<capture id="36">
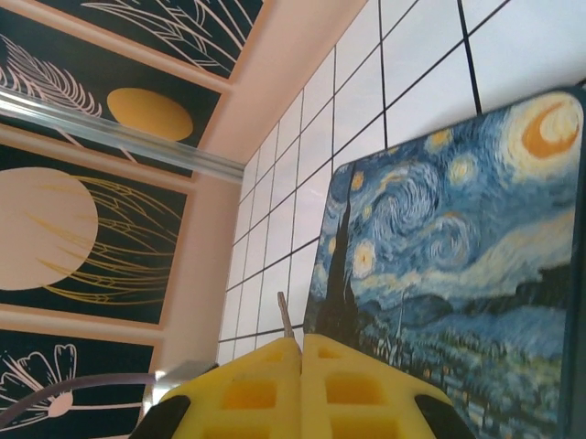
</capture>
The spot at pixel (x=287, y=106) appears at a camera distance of 67.4 centimeters.
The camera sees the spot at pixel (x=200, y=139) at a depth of 84.3 centimeters.
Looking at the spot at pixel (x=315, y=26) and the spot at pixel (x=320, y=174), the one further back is the spot at pixel (x=315, y=26).
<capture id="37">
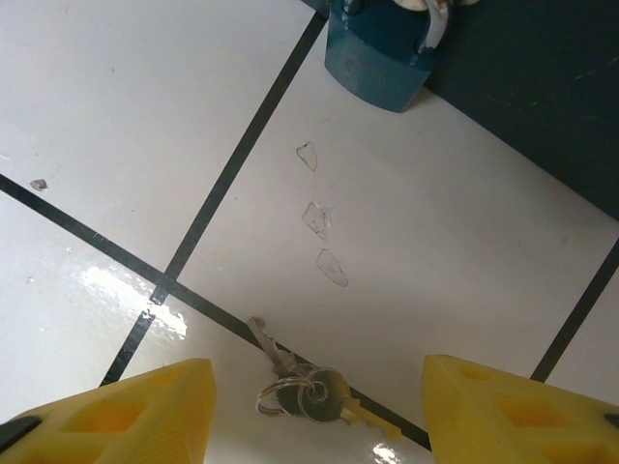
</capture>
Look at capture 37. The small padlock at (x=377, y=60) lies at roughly 8.1 centimeters from the camera.
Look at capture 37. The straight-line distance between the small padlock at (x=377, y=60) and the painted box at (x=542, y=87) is 3.3 centimeters.
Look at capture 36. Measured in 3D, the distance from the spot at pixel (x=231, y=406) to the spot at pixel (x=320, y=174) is 41.6 centimeters.
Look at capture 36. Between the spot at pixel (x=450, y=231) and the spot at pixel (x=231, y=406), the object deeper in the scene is the spot at pixel (x=450, y=231).
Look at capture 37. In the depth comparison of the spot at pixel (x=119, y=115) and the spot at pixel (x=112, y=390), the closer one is the spot at pixel (x=112, y=390).
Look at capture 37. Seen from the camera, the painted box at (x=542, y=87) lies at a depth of 7.3 centimeters.
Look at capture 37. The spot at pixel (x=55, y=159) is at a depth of 10.5 centimeters.
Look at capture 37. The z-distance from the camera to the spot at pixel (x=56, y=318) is 10.6 centimeters.
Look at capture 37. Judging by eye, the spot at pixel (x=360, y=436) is 10.4 centimeters from the camera.
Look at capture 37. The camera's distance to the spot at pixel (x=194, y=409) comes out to 8.1 centimeters.
